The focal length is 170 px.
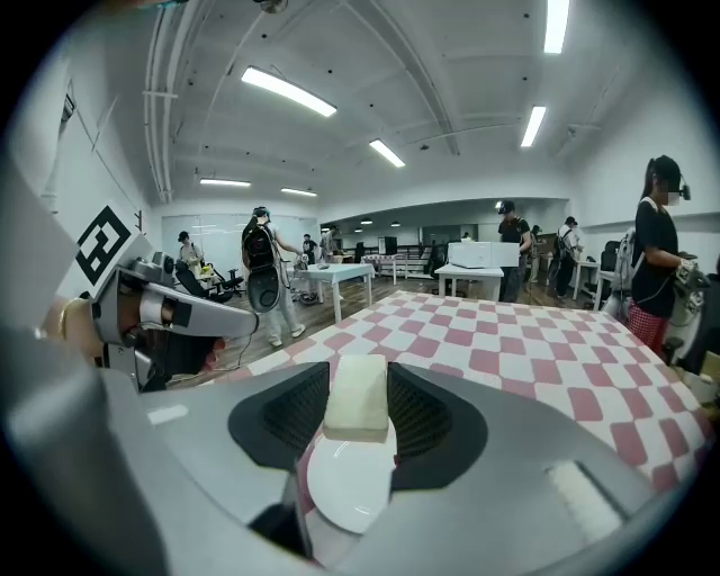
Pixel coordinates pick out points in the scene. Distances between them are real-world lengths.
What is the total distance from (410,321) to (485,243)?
1376 mm

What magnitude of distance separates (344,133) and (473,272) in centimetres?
378.9

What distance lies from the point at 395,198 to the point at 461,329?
4.808m

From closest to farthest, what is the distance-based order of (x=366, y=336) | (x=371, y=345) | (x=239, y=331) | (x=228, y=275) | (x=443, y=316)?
1. (x=239, y=331)
2. (x=371, y=345)
3. (x=366, y=336)
4. (x=443, y=316)
5. (x=228, y=275)

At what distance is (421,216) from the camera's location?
5376mm

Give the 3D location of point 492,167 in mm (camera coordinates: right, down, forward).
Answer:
(3038, -2657, 2875)

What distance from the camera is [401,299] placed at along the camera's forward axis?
740 mm

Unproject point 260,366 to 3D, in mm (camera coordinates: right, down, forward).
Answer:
(-226, 190, 332)

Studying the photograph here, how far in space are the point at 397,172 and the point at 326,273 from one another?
4.043 m

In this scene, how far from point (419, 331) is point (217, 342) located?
451 millimetres

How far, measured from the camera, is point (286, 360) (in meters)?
0.357

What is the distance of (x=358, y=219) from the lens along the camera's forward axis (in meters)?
5.832

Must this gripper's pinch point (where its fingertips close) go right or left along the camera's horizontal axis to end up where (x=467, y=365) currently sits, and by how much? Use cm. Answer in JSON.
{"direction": "right", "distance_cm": 22.6}

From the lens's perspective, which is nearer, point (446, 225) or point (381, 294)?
point (381, 294)

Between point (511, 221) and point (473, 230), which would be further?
point (473, 230)

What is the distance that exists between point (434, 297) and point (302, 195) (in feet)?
20.050

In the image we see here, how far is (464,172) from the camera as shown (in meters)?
3.308

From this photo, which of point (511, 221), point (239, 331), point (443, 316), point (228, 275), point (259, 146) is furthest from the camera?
point (228, 275)

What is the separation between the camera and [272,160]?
146.21 inches

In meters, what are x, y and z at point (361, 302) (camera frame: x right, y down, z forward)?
(0.030, 0.355, 3.067)

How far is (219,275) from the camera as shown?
392.1cm

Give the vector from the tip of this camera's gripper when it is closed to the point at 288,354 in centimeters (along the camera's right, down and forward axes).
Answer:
(-16.7, 12.4, 27.3)

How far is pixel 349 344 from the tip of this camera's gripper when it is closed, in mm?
331

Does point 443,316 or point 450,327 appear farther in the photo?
point 443,316

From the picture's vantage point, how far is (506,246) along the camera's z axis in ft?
4.299

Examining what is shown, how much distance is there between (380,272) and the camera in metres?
5.397

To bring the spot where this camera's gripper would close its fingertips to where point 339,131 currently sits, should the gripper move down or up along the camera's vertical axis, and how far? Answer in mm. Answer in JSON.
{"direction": "up", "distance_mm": 3262}
